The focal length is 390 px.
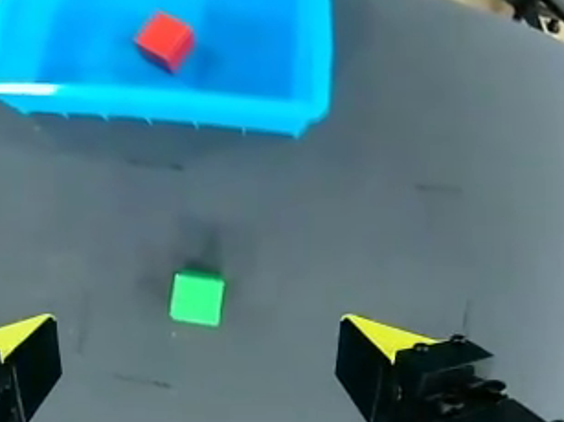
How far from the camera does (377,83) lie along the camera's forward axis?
28.6cm

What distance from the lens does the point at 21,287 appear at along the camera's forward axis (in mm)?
241

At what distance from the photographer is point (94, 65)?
257 mm

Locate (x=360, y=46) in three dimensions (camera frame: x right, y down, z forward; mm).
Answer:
(67, -128, 286)

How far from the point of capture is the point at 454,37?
300mm

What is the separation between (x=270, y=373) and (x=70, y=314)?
0.497ft

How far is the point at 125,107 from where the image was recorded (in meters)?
0.227

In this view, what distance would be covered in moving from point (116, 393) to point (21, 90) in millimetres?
222

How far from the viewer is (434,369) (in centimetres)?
8.2

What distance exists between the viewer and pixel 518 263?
0.295 metres

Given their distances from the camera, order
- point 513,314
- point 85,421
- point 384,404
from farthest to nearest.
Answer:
point 513,314
point 85,421
point 384,404

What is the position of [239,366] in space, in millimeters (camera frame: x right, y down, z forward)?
(-27, 111, 261)

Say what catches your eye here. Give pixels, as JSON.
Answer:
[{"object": "blue box", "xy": [203, 112]}]

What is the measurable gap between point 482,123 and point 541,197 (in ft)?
0.302

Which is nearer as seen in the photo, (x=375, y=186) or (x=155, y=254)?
(x=155, y=254)

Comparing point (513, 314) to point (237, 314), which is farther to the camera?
point (513, 314)

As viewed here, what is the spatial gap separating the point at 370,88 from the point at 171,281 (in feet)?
0.671

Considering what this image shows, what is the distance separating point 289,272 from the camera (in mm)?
269
